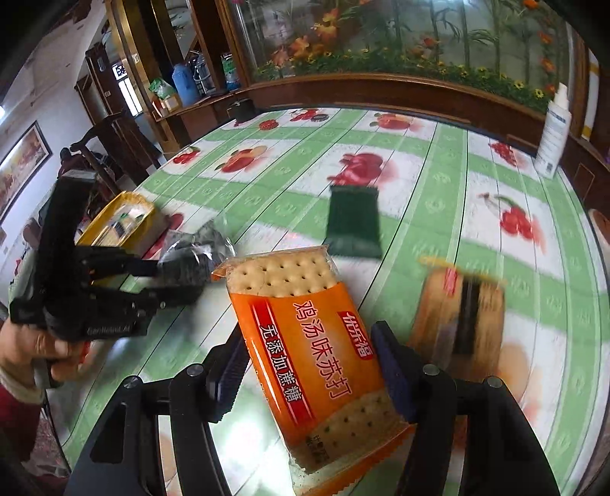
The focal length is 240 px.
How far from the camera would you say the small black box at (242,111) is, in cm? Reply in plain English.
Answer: The small black box at (242,111) lies at roughly 48.7 cm from the camera.
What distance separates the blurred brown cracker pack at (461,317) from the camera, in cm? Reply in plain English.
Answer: Looking through the camera, the blurred brown cracker pack at (461,317) is about 12.9 cm away.
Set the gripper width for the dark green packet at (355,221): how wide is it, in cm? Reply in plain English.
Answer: From the image, the width of the dark green packet at (355,221) is estimated at 5.1 cm.
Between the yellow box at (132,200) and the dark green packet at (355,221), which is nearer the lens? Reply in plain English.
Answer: Of the yellow box at (132,200) and the dark green packet at (355,221), the one nearer the lens is the dark green packet.
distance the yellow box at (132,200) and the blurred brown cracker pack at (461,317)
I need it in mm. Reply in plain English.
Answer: Taking depth into account, the yellow box at (132,200) and the blurred brown cracker pack at (461,317) are 482 mm apart.
